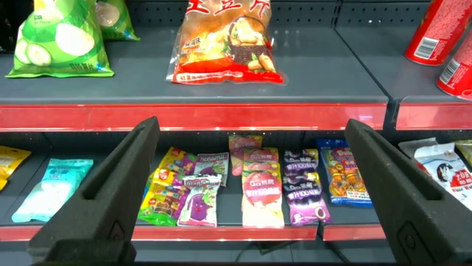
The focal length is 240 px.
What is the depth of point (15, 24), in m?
0.470
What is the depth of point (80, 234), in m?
0.065
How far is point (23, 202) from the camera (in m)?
0.720
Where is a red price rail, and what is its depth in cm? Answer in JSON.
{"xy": [192, 117], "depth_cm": 35.0}
